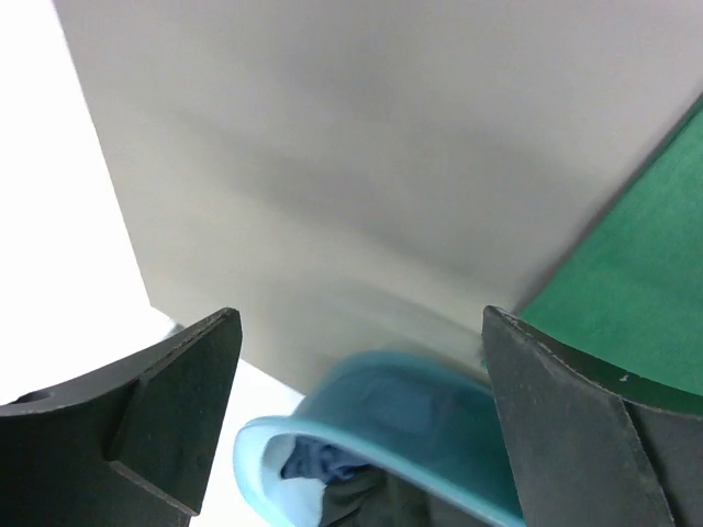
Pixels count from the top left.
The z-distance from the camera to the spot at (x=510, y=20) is 0.119 metres.
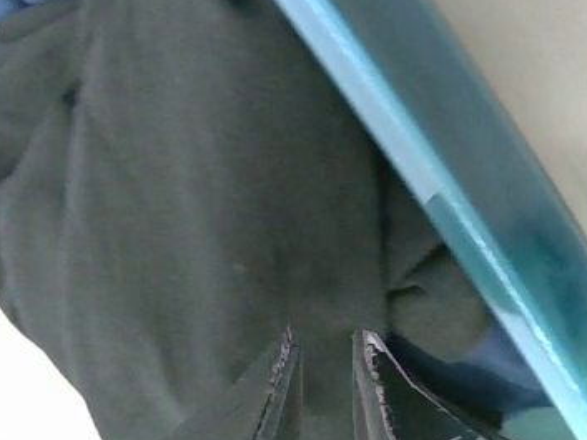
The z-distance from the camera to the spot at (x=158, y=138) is 0.159 metres.
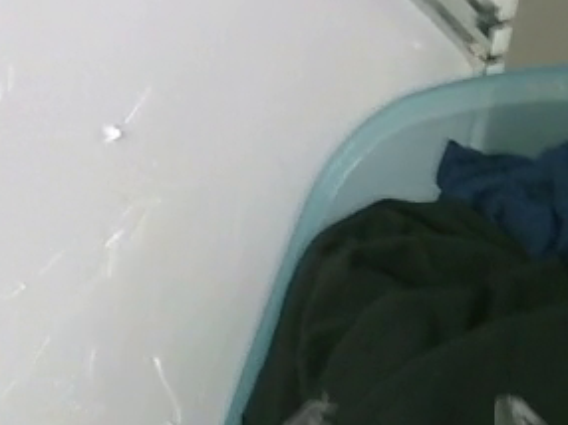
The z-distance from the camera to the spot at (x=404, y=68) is 0.542 metres.
